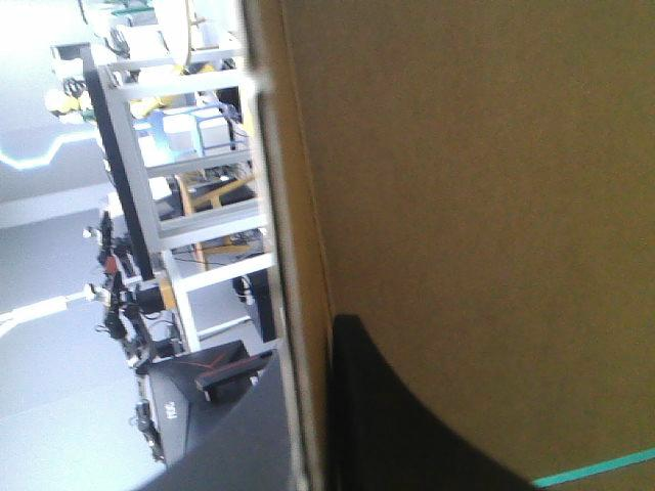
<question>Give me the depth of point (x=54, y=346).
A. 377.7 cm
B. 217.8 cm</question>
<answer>A. 377.7 cm</answer>
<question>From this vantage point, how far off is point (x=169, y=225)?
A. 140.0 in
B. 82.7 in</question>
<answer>B. 82.7 in</answer>
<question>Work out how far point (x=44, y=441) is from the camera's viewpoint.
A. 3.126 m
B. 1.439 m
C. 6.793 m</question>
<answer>A. 3.126 m</answer>
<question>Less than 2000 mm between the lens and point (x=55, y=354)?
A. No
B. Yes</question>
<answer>A. No</answer>
